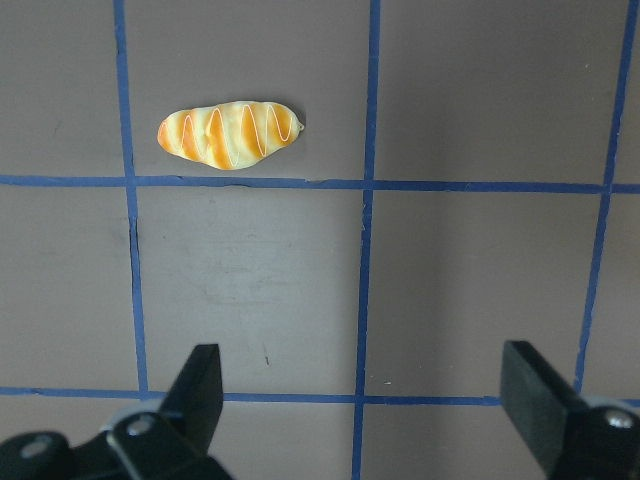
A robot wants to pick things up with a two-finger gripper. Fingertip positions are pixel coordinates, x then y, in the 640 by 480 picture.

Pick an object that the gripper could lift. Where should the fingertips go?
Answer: [[227, 92], [235, 179]]

